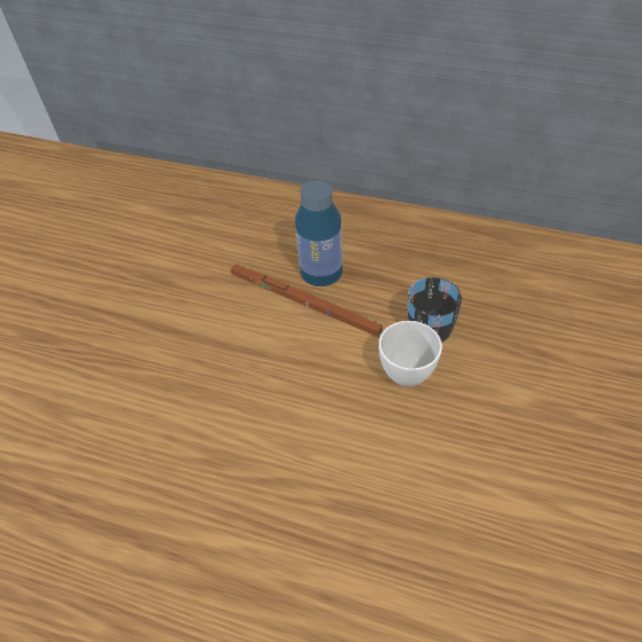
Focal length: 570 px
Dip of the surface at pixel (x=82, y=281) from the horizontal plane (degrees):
0
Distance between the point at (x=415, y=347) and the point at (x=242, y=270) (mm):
204
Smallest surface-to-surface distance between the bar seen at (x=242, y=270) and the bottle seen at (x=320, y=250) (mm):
18
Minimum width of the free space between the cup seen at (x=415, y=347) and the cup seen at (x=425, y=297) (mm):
7
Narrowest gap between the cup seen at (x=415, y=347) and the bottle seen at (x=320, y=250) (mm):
106
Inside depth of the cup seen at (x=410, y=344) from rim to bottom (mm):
37
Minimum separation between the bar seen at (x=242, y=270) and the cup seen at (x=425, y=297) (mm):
24
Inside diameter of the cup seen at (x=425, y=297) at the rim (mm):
47
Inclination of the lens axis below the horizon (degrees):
49
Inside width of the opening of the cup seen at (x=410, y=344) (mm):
51
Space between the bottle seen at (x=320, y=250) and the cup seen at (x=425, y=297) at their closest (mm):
88
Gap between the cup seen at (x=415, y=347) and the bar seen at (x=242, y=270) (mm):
26
